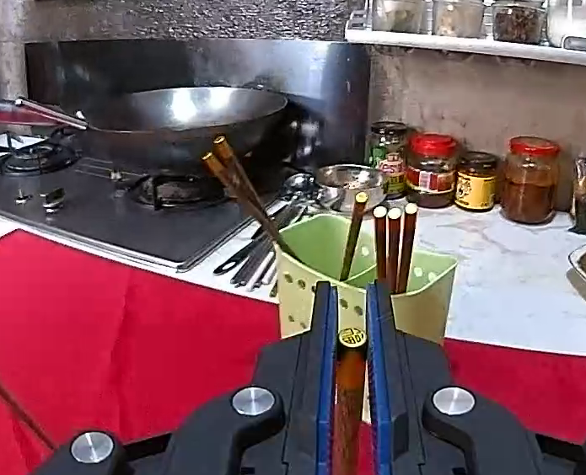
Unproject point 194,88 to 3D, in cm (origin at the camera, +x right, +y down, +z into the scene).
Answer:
(-19.7, -28.6, 97.8)

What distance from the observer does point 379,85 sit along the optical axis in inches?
34.78

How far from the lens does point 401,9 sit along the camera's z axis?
0.726 meters

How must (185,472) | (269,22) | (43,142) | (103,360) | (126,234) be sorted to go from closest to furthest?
(185,472), (103,360), (126,234), (269,22), (43,142)

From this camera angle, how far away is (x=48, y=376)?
457mm

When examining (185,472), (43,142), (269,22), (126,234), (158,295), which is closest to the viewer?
(185,472)

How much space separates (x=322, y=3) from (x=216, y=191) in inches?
15.06

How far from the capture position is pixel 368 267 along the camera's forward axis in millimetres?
467

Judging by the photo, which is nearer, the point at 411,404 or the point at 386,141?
the point at 411,404

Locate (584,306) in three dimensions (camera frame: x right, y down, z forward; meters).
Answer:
(0.350, 0.093, 0.559)

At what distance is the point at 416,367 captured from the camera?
0.292 feet

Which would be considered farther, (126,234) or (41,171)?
(41,171)

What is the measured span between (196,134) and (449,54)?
445 mm

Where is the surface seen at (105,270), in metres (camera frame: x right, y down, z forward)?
(-0.243, 0.047, 0.645)

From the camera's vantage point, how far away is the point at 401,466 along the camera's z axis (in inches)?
2.63

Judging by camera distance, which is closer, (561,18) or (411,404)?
(411,404)

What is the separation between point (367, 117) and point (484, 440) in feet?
2.919

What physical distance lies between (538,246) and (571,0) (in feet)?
1.218

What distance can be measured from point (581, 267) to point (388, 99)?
1.508 ft

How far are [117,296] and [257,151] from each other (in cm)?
38.8

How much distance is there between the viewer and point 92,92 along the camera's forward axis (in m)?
1.152

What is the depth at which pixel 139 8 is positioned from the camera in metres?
1.014

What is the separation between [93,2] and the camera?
1061mm
